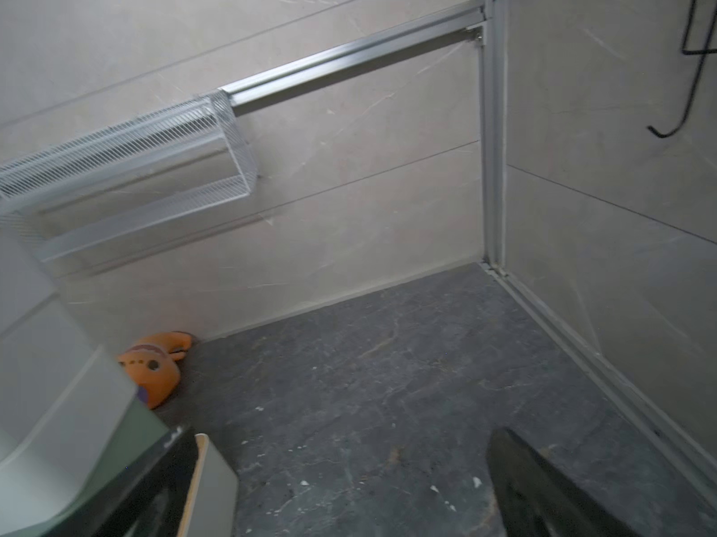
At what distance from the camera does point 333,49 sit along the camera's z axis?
0.47 m

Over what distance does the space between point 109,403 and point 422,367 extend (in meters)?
0.40

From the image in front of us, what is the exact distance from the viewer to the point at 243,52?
465mm

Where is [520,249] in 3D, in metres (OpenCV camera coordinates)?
(0.325, -0.036, 0.623)

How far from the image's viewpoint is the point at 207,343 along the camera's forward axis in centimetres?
65.9

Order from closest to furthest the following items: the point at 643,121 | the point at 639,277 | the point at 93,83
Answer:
the point at 643,121
the point at 639,277
the point at 93,83

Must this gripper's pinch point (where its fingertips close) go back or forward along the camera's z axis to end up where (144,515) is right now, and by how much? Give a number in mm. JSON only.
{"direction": "back", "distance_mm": 25}

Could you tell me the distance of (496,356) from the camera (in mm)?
470

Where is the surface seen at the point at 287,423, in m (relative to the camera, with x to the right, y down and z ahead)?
(-0.109, 0.220, 0.454)

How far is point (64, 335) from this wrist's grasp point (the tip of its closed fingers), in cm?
28.6

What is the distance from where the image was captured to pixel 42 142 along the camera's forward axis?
48.4cm

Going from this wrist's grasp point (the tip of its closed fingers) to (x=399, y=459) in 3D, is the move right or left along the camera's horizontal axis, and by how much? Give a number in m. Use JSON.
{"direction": "right", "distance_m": 0.054}

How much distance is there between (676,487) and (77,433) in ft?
1.78

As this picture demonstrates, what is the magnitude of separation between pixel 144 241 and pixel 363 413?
520mm

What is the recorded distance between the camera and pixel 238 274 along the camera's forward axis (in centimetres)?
63.9

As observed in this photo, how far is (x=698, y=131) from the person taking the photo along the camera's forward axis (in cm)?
29.1

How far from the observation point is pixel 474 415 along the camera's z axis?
0.40m

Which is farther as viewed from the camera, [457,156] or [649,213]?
[457,156]

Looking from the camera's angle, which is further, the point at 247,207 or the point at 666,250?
the point at 247,207

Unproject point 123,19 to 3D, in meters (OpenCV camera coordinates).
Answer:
(-0.346, -0.342, 0.428)

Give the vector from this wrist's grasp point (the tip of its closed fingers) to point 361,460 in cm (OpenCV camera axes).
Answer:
(0.6, 17.9, 29.1)

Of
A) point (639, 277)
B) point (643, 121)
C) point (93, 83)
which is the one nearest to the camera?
point (643, 121)

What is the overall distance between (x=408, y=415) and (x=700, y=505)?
279mm

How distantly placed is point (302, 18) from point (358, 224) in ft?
1.08

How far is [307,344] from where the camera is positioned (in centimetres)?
58.2

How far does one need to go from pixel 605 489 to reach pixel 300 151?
23.10 inches

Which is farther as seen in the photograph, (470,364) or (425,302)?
(425,302)
